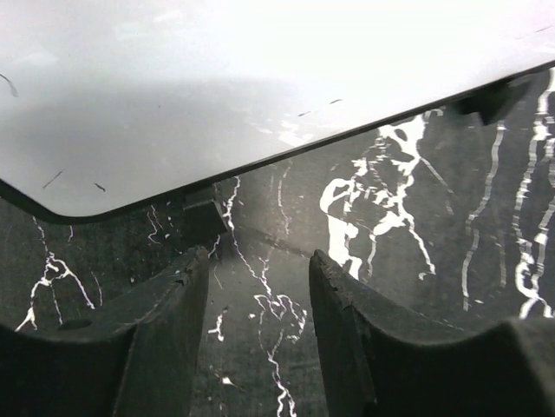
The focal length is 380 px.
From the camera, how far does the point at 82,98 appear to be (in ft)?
0.294

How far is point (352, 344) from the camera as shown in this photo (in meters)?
0.078

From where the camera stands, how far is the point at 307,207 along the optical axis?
20.4cm

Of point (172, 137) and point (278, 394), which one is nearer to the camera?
point (172, 137)

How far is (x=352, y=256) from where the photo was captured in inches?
8.56

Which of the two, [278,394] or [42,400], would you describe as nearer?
[42,400]

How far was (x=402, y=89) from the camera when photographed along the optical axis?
0.481 ft

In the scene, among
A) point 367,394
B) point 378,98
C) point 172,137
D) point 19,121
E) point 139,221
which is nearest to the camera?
point 367,394

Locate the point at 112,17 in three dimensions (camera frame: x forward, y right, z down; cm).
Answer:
(7.3, -3.3, -3.8)

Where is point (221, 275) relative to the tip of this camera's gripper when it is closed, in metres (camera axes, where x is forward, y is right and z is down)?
(0.051, -0.022, 0.017)

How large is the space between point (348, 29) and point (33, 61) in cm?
7.6

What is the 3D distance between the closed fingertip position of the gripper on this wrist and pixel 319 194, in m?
0.069

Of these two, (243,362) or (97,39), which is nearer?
(97,39)

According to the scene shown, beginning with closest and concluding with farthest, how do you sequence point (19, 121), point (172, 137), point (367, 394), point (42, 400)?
point (42, 400)
point (367, 394)
point (19, 121)
point (172, 137)

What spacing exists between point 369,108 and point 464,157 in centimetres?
10.1

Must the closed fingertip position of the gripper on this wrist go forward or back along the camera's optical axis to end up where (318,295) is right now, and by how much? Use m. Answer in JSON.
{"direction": "back", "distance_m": 0.026}

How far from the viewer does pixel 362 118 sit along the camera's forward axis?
0.156 m

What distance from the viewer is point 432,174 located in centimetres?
21.8

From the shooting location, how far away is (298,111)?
0.130 meters

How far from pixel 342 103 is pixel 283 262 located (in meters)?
0.100

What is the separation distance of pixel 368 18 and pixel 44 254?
173mm

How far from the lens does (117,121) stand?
0.101 meters

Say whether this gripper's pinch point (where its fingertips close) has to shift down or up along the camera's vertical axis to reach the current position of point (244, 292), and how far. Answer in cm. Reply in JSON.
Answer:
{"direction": "down", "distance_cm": 2.7}

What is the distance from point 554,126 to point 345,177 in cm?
13.7

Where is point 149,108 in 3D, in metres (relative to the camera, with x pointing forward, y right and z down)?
(0.101, -0.035, -0.027)

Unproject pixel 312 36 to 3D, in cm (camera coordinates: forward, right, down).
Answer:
(9.8, 0.9, -4.5)

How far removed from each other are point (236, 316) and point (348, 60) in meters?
0.147
